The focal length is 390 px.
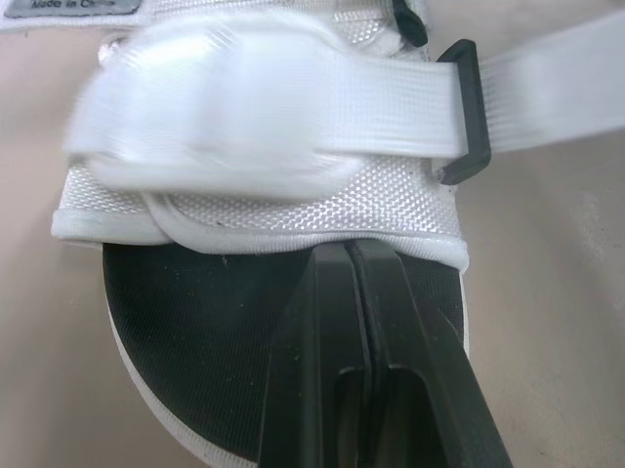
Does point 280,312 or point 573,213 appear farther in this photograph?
point 573,213

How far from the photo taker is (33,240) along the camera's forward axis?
13.0cm

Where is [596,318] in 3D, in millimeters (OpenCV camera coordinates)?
(77, 24, 104)

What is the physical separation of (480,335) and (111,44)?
0.126 m

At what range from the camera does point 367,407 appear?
0.193 feet

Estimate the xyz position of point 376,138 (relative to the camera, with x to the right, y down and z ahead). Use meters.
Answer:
(0.014, -0.021, 0.088)

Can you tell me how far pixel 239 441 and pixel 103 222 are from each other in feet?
0.198

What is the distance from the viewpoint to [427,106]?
90 mm

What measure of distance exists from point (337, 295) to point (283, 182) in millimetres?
31

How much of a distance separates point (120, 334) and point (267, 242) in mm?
44

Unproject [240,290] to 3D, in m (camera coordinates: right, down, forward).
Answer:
(-0.017, 0.014, 0.090)

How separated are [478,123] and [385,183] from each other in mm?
26

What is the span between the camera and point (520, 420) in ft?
0.307

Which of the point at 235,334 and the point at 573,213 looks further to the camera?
the point at 573,213

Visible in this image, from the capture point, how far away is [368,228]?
8.7 cm

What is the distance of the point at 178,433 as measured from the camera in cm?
8.7

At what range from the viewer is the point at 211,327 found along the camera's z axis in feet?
0.291

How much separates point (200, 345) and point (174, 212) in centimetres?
3.2

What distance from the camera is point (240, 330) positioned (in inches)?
3.46

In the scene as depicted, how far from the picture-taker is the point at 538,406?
9.5cm
